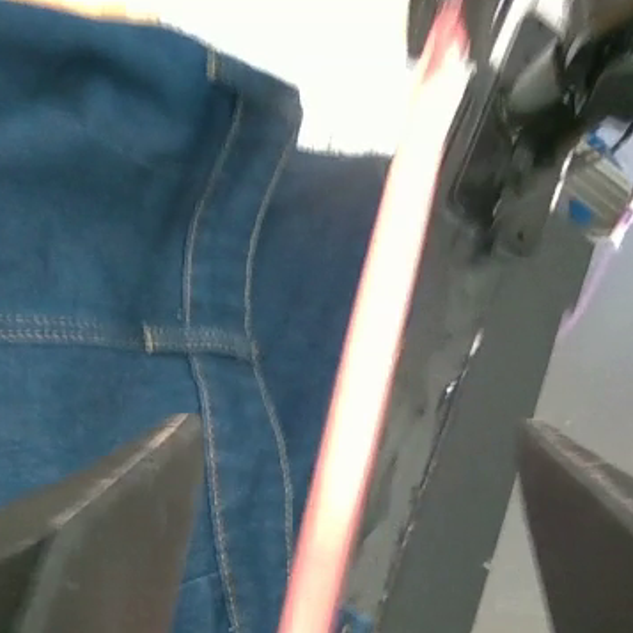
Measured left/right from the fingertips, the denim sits 11.0 cm to the left.
